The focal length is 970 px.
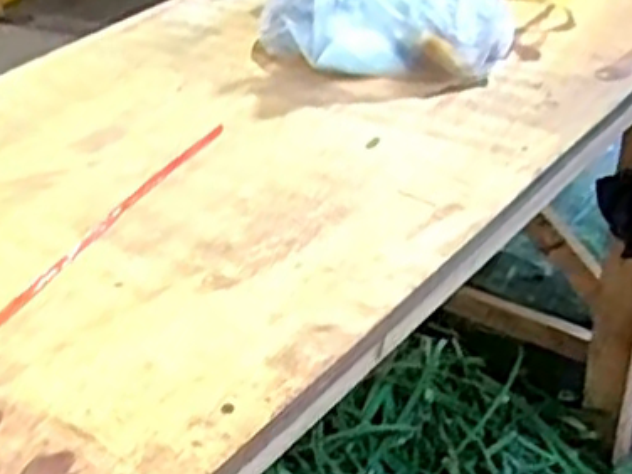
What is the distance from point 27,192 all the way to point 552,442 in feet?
2.446

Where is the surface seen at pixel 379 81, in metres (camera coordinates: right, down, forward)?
(0.046, -0.115, 0.729)

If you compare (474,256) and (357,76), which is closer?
(474,256)

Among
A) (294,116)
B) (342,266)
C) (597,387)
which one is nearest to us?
(342,266)

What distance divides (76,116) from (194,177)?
13.7cm

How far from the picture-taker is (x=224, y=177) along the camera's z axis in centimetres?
63.3

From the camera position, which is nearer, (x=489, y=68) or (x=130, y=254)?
(x=130, y=254)

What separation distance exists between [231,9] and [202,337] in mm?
499

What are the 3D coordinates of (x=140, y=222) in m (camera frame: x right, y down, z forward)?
(-0.109, -0.009, 0.602)

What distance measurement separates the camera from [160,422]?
1.452ft

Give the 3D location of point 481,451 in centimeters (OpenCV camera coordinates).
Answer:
(18.5, 24.0, 108.6)

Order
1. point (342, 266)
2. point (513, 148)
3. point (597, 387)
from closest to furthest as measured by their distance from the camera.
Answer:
point (342, 266) → point (513, 148) → point (597, 387)

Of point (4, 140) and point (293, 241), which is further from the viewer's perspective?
point (4, 140)

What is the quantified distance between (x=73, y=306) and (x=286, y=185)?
0.531 feet

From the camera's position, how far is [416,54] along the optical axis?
2.387 ft

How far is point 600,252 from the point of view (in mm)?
1209

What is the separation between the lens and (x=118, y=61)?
0.819 meters

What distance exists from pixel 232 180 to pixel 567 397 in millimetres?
726

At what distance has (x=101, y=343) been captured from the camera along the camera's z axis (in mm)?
492

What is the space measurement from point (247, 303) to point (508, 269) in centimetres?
75.0

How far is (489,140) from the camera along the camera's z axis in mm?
649

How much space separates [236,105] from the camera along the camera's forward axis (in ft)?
2.389

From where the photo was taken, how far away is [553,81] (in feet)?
2.318
